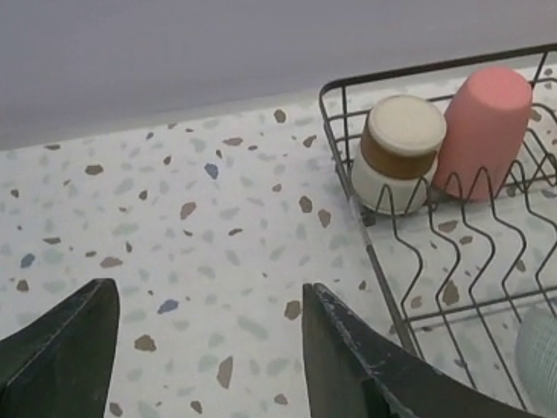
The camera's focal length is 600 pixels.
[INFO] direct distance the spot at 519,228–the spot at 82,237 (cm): 41.7
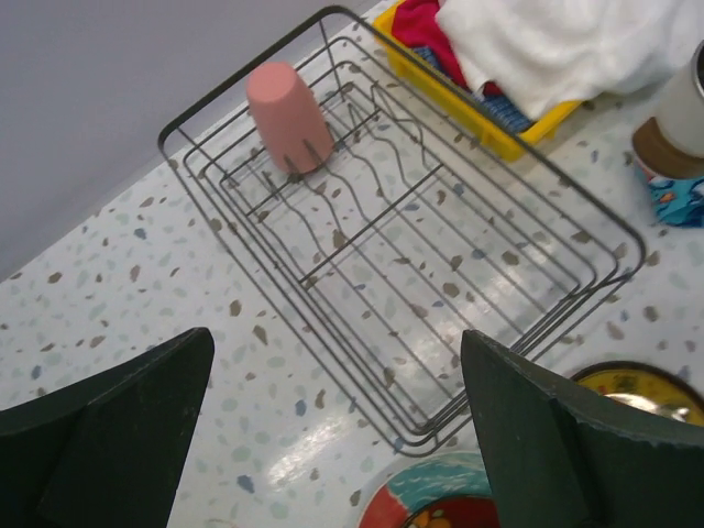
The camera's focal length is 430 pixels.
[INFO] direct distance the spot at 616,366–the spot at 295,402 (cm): 30.9
